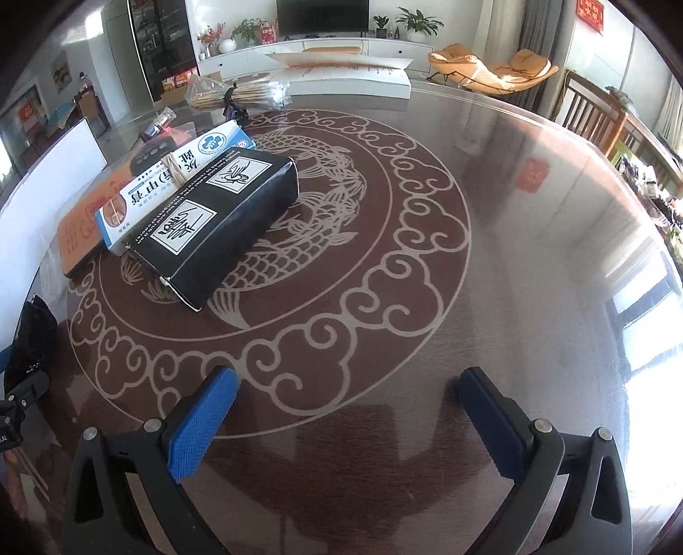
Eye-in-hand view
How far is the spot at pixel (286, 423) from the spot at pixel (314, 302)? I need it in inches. Somewhere around 2.4 inches.
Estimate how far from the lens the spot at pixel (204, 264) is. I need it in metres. I'd say 0.118 metres.
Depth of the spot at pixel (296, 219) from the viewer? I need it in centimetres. Close to 16.1 centimetres.
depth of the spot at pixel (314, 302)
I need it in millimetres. I'd say 132 millimetres.
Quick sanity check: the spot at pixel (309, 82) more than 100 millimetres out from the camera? yes
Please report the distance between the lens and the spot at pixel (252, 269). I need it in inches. About 5.6 inches.
